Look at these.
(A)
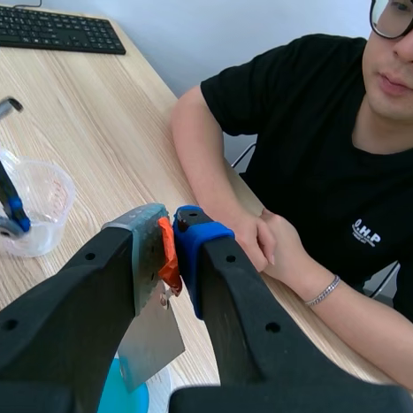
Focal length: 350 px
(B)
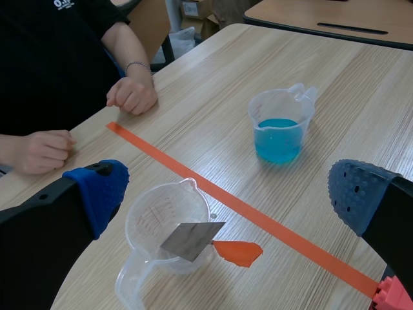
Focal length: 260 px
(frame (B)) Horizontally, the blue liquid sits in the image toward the right.
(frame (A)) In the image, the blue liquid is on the left.
